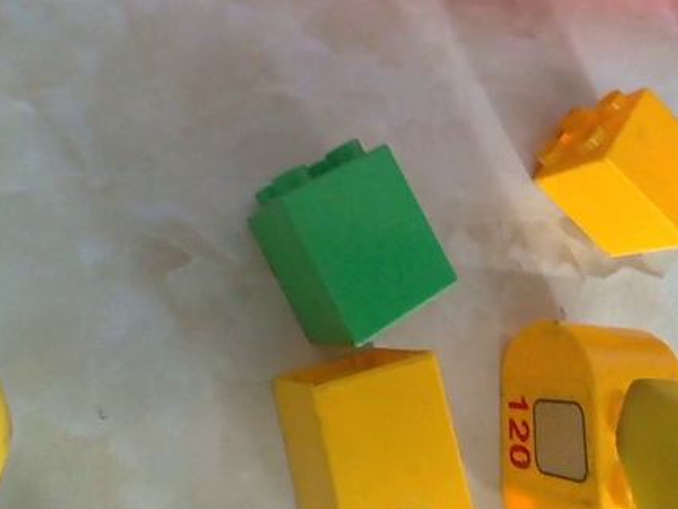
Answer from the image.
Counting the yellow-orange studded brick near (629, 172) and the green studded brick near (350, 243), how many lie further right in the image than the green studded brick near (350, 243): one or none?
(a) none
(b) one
b
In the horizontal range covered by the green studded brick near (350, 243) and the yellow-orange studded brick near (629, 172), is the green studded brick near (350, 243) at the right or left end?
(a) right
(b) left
b
